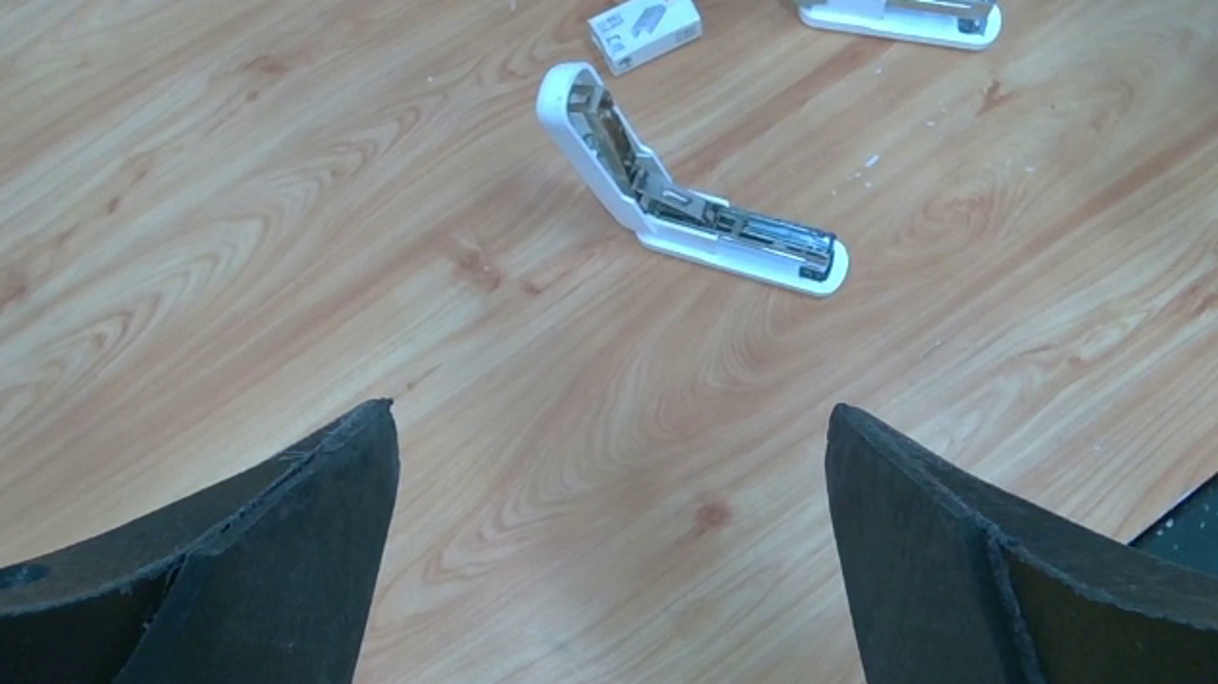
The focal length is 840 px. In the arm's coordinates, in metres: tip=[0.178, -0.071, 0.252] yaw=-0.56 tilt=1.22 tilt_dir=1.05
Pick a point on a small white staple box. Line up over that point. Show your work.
Small white staple box: at (651, 24)
Spot straight below the gripper: (666, 534)
Error right in the image ≈ -0.004 m
Error up in the image ≈ 0.262 m
Image right, in the arm's axes = (cos(yaw), sin(yaw)) = (cos(-0.56), sin(-0.56)) = (0.847, -0.531)
Image up, in the arm's axes = (-sin(yaw), cos(yaw)) = (0.531, 0.847)
Move = error right · image right + error up · image up = -0.004 · (0.847, -0.531) + 0.262 · (0.531, 0.847) = (0.136, 0.224) m
Target = tip + move = (0.178, -0.071) + (0.136, 0.224) = (0.314, 0.153) m
Distance to move = √(0.136² + 0.224²) = 0.262 m
Lined up before moving (within 0.02 m)? 0.262 ≥ 0.02, so no
